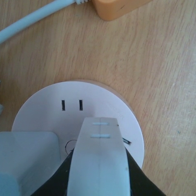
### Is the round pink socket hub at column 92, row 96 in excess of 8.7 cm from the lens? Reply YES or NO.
YES

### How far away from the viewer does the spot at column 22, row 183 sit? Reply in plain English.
Looks like 7.0 cm.

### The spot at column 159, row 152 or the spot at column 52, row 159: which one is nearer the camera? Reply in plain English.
The spot at column 52, row 159 is nearer.

